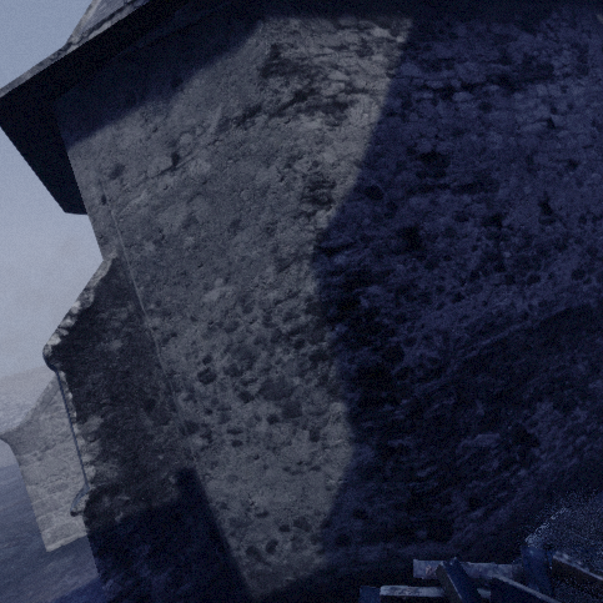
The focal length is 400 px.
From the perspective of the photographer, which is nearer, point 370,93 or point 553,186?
point 370,93

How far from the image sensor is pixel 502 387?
4668 millimetres

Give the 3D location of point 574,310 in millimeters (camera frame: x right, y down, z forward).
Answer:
(3782, 125, 5263)

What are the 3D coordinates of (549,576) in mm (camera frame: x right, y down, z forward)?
(2263, 2501, 3388)

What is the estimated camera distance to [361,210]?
450 cm

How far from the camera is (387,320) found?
14.3 feet

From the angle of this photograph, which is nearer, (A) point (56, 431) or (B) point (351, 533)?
(B) point (351, 533)

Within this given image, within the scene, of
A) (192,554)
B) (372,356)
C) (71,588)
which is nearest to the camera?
(372,356)

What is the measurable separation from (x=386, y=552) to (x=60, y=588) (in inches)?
291

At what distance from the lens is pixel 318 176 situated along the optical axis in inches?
175

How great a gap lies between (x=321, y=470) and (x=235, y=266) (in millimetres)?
2636

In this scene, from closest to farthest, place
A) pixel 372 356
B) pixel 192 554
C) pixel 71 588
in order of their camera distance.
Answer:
1. pixel 372 356
2. pixel 192 554
3. pixel 71 588

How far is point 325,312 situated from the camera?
14.8ft

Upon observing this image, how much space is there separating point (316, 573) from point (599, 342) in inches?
193

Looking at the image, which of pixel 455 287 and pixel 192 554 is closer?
pixel 455 287

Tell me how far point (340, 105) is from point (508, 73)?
280 centimetres

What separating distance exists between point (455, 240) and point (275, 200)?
222cm

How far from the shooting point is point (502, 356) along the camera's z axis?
4.74 metres

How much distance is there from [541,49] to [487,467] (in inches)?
236

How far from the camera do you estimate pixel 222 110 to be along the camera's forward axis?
484 centimetres

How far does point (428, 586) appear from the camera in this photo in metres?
4.23

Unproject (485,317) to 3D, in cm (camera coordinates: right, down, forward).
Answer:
(226, 20, 476)

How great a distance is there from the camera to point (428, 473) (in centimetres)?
421
